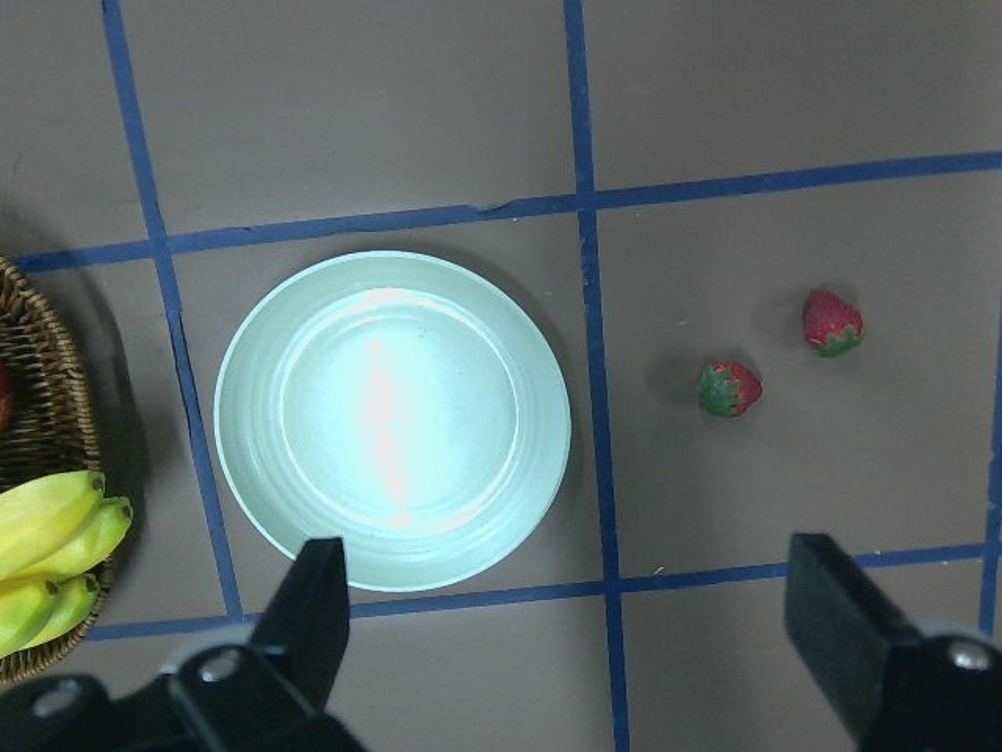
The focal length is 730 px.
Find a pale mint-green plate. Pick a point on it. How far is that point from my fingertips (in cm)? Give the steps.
Where the fingertips would meet: at (566, 551), depth ~ 15.9 cm
Pale mint-green plate: at (392, 415), depth ~ 42.5 cm
Ahead = object depth - fingertip depth = 42.5 - 15.9 = 26.6 cm
Right of the fingertips ~ -8.2 cm
Down from the fingertips ~ -1.4 cm
Distance = sqrt(ahead**2 + right**2 + down**2) = sqrt(26.6**2 + (-8.2)**2 + (-1.4)**2) = 27.9 cm
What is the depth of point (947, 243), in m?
0.412
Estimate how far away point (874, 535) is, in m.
0.454
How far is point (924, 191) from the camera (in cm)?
40.5
